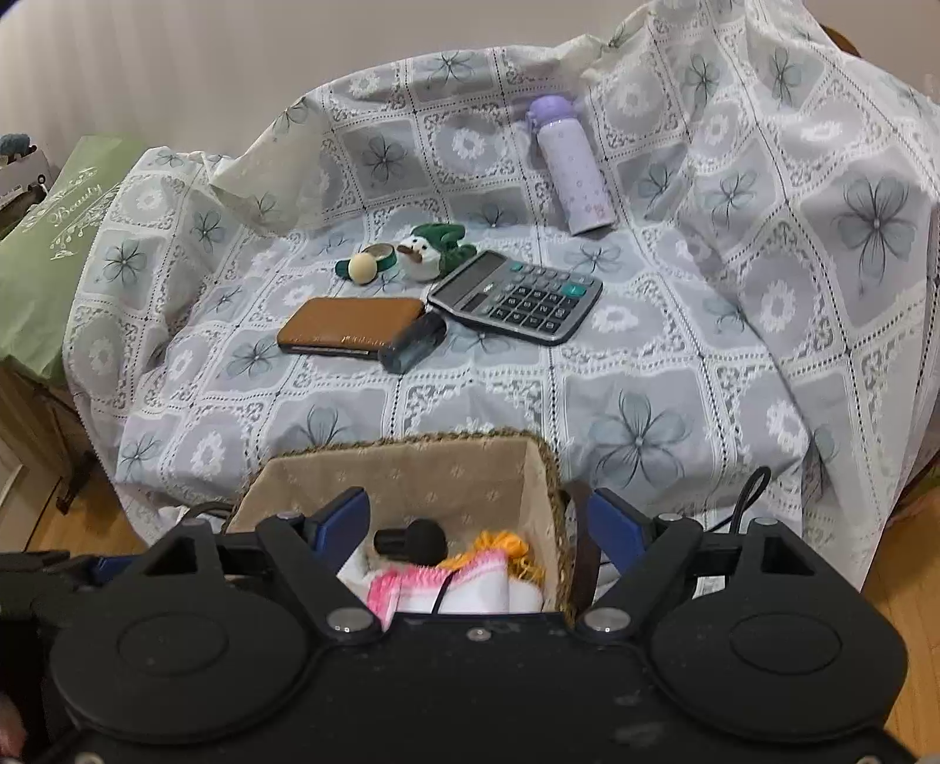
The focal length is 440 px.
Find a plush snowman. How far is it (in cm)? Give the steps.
Location: (432, 250)
Endpoints: (401, 267), (465, 232)
Size in the image = sqrt((465 - 401)^2 + (267 - 232)^2) = 73 px
True size: about 8.2 cm
Depth = focal length * true size / size in the image = 440 * 8.2 / 73 = 49.4 cm
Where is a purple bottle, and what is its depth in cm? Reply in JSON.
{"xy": [559, 133], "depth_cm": 47.9}
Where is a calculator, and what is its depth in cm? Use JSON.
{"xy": [494, 292], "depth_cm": 43.0}
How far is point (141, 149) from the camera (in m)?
0.52
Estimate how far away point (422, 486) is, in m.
0.32
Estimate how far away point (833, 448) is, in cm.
23.6
